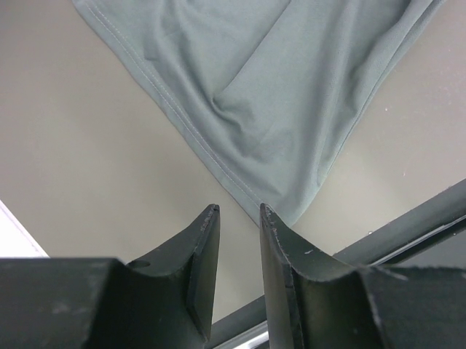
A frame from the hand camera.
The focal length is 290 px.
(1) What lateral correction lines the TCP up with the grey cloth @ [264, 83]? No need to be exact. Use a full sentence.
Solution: The lateral shift required before the jaws line up with the grey cloth is 2 cm right.
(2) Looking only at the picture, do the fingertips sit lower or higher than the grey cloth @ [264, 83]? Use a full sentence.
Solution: The fingertips are lower in the picture.
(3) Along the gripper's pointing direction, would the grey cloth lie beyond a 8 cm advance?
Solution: Yep
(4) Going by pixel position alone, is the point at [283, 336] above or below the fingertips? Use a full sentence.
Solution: In the photo, the point at [283, 336] is below the fingertips.
